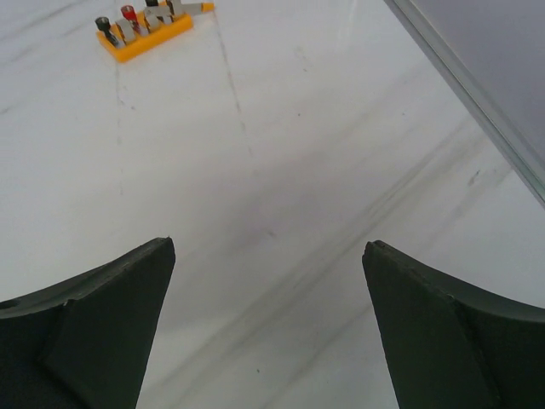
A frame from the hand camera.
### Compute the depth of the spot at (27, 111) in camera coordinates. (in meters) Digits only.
0.257

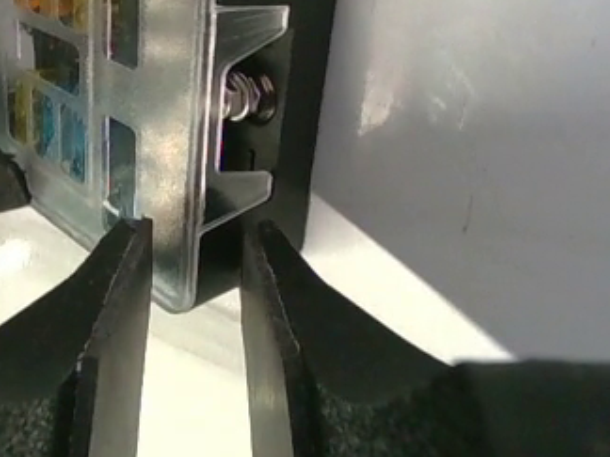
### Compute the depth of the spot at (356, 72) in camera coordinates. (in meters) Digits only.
0.146

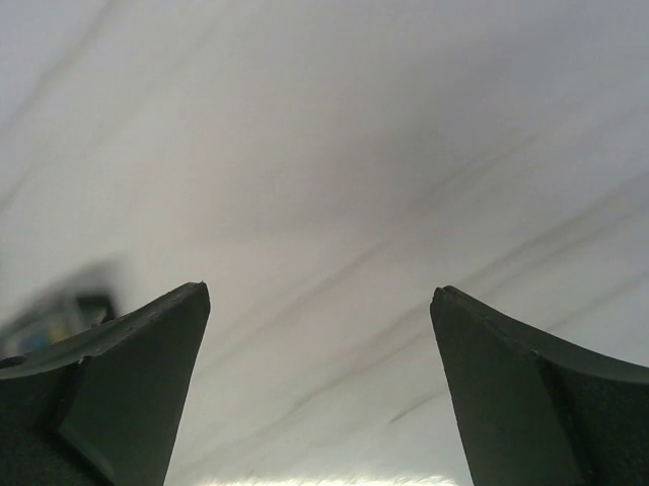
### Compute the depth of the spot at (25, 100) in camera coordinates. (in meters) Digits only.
0.310

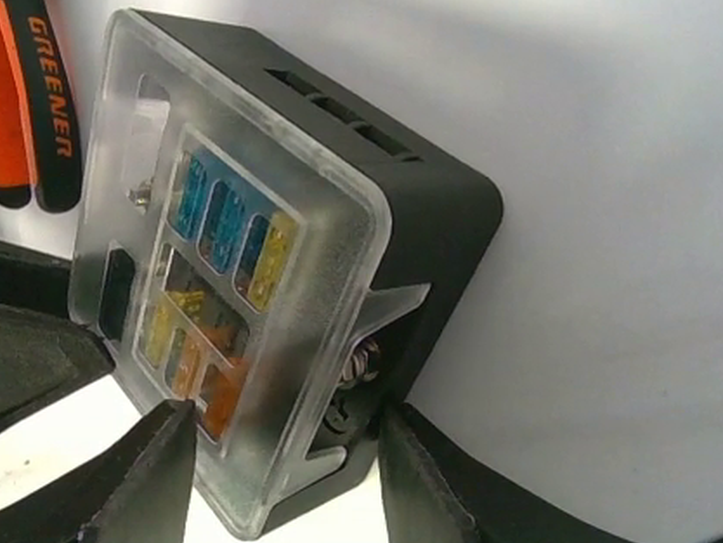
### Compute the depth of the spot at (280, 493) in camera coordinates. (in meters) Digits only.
0.129

